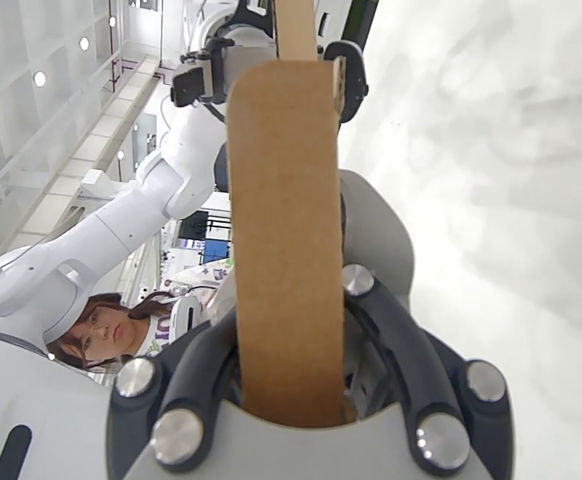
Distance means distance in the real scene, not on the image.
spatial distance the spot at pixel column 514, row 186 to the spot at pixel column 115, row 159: 7.0 m.
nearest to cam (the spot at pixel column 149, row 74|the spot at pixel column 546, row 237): The spot at pixel column 546, row 237.
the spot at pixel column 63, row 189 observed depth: 5.7 m.
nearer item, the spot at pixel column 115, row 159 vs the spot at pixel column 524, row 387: The spot at pixel column 524, row 387.
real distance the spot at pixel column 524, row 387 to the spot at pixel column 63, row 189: 6.6 m.
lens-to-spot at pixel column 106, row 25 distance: 6.3 m.
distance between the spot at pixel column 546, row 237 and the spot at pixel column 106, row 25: 8.2 m.
